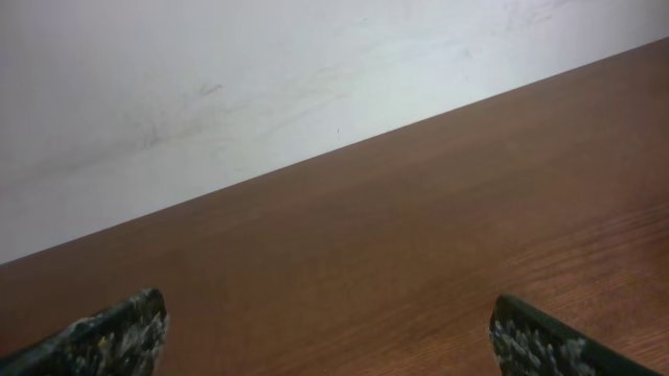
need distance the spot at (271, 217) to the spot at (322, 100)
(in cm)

Somewhere around 23.4 centimeters.

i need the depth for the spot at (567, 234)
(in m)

0.319 meters from the camera.

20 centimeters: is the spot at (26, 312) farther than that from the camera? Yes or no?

Yes.

